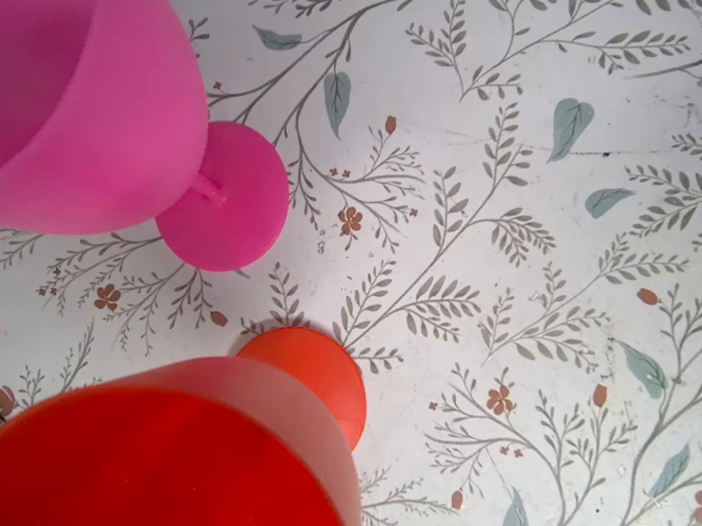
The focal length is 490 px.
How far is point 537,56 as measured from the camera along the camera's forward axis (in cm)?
25.7

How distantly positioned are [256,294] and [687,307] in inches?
8.44

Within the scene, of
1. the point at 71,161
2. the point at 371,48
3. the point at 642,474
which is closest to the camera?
the point at 71,161

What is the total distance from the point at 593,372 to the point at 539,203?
82mm

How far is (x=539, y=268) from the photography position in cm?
24.6

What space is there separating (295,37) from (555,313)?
0.191m

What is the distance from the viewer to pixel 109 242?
27.6 centimetres

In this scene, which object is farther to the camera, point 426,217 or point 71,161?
point 426,217

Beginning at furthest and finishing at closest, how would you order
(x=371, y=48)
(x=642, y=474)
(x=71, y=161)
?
(x=371, y=48) > (x=642, y=474) > (x=71, y=161)

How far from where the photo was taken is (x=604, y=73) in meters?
0.252

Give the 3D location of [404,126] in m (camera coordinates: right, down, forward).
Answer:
(0.028, -0.065, 0.262)

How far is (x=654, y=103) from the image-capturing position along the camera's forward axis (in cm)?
24.7

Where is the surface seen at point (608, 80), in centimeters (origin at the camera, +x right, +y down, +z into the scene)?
(12.8, -8.4, 25.1)

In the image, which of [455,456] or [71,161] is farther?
[455,456]

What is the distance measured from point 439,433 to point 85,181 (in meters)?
0.192

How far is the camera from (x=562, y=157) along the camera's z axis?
0.820ft

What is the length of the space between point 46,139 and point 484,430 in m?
0.215

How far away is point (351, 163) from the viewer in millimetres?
263

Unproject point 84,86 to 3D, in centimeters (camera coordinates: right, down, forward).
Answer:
(-5.3, -3.2, 10.1)

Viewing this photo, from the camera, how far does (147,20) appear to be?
0.118 meters

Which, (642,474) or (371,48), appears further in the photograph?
(371,48)

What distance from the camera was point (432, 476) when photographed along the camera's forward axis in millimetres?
242

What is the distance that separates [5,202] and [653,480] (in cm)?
27.4
